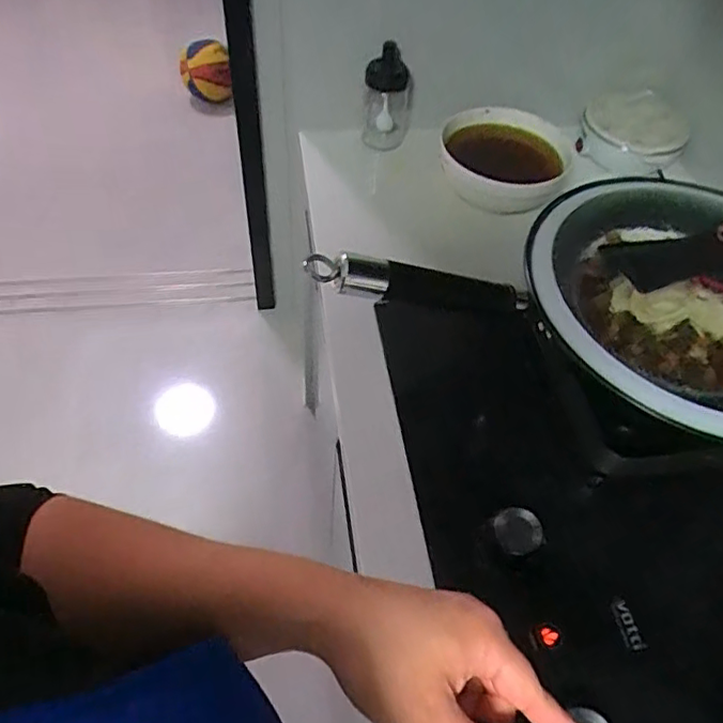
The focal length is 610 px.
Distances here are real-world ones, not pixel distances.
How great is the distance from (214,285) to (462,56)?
40.85 inches

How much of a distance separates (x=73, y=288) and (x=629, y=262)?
5.113 ft

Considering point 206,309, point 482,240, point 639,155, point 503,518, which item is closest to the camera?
point 503,518

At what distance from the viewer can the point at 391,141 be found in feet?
3.417

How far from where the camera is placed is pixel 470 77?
1.023 meters

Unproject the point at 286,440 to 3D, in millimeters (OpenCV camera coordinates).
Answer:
(-206, 215, 1669)

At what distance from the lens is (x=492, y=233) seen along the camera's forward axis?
3.670ft

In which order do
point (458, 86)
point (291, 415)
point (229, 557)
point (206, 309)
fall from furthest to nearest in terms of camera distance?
point (206, 309) → point (291, 415) → point (458, 86) → point (229, 557)

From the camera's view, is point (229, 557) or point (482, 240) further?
point (482, 240)

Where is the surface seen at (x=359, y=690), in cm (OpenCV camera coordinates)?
(-0.1, 14.8, 27.5)

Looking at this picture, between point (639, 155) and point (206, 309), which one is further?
point (206, 309)

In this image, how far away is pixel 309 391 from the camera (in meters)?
1.518

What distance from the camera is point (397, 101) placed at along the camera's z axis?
0.978 m

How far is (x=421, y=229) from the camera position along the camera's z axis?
3.760ft

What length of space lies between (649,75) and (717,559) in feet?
2.791

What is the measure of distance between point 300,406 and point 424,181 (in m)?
0.676

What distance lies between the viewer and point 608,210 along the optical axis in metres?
0.630

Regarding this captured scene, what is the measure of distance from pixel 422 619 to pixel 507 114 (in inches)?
33.94

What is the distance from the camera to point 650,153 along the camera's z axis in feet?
3.038

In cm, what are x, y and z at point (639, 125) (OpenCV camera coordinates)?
(42.0, -35.7, 92.5)

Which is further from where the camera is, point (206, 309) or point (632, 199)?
point (206, 309)

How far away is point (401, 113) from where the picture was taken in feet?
3.299

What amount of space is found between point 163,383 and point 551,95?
1.317 meters
